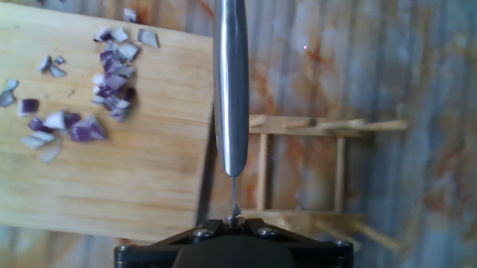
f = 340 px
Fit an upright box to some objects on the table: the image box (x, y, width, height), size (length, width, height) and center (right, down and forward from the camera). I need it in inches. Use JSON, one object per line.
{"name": "wooden rack", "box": [241, 115, 166, 135], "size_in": [7.3, 5.8, 4.0], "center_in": [4.1, 2.2, 14.2]}

